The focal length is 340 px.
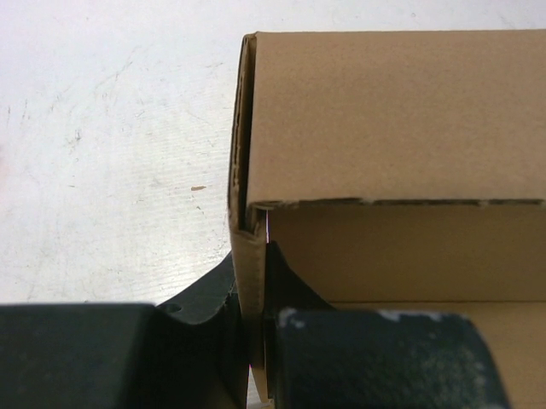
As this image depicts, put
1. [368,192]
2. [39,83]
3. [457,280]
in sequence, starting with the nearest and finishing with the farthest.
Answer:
[368,192] < [457,280] < [39,83]

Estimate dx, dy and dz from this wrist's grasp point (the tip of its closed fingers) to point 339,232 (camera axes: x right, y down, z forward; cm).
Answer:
(3.8, -0.6, 1.3)

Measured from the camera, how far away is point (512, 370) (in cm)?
20.2

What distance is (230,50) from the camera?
31.7 centimetres

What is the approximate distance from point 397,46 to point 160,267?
0.760 feet

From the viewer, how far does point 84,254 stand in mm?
269

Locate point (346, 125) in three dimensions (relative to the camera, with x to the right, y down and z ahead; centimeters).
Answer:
(1.6, -1.7, 7.0)

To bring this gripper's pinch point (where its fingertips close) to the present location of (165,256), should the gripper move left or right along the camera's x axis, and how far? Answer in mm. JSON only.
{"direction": "left", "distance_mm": 78}

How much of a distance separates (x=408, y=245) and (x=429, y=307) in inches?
2.88

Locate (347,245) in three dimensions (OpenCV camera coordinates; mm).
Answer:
(39, 19, 170)

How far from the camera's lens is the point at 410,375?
3.0 cm

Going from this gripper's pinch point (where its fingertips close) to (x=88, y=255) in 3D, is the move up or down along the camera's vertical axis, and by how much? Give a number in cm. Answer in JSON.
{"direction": "down", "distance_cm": 2.1}

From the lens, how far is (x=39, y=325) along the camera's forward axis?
0.033 meters

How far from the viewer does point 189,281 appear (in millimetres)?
258

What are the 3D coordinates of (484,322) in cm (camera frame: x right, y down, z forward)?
(13.7, 7.4, 21.4)

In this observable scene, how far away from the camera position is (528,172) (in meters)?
0.062

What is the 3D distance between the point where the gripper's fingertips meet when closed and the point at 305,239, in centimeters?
2.7

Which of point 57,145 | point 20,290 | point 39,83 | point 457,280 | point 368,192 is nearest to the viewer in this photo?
point 368,192

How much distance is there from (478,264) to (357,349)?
0.191 meters

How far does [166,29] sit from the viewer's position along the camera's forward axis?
0.328m

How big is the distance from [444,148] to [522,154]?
0.015m

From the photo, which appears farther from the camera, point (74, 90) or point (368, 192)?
point (74, 90)

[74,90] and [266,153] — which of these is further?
[74,90]

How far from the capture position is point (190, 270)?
0.260 metres

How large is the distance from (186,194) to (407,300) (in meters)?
0.184

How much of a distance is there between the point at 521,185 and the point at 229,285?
0.070 m

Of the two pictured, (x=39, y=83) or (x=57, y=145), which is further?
(x=39, y=83)
